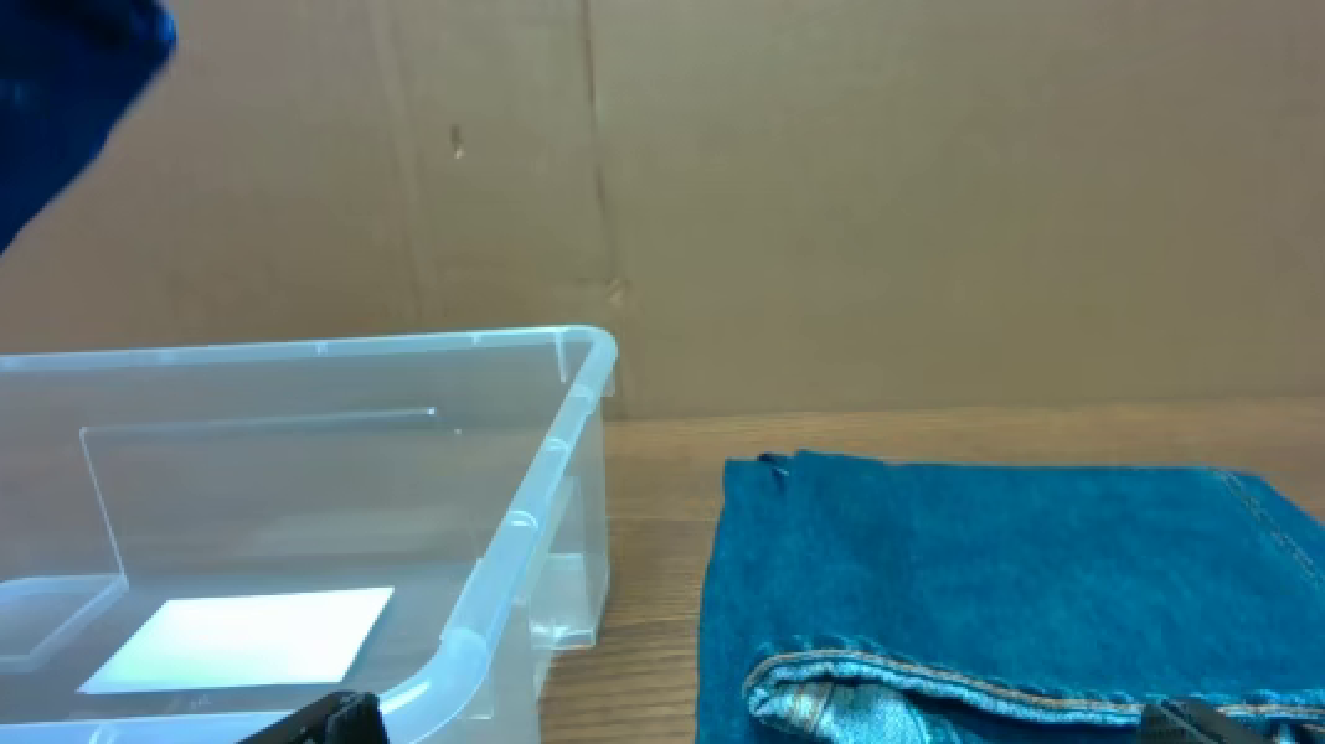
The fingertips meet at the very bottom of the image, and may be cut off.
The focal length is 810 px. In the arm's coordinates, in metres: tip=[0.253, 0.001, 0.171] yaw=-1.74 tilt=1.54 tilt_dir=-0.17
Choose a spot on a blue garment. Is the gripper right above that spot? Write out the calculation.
Blue garment: pixel (959, 611)
Where the gripper would land: below the image
Error right in the image ≈ 0.076 m
Error up in the image ≈ 0.197 m
Image right, in the arm's axes = (cos(yaw), sin(yaw)) = (cos(-1.74), sin(-1.74)) = (-0.168, -0.986)
Image up, in the arm's axes = (-sin(yaw), cos(yaw)) = (0.986, -0.168)
Move = error right × image right + error up × image up = 0.076 × (-0.168, -0.986) + 0.197 × (0.986, -0.168) = (0.181, -0.108) m
Target = tip + move = (0.253, 0.001) + (0.181, -0.108) = (0.434, -0.107) m
Length of the move = √(0.181² + (-0.108)²) = 0.211 m
Lined up (within 0.02 m)? 0.211 ≥ 0.02, so no
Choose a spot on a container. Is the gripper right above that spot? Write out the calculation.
Container: pixel (286, 522)
Where the gripper would land: below the image
Error right in the image ≈ -0.272 m
Error up in the image ≈ 0.309 m
Image right, in the arm's axes = (cos(yaw), sin(yaw)) = (cos(-1.74), sin(-1.74)) = (-0.168, -0.986)
Image up, in the arm's axes = (-sin(yaw), cos(yaw)) = (0.986, -0.168)
Move = error right × image right + error up × image up = -0.272 × (-0.168, -0.986) + 0.309 × (0.986, -0.168) = (0.350, 0.216) m
Target = tip + move = (0.253, 0.001) + (0.350, 0.216) = (0.603, 0.217) m
Length of the move = √(0.350² + 0.216²) = 0.411 m
Lined up (within 0.02 m)? 0.411 ≥ 0.02, so no
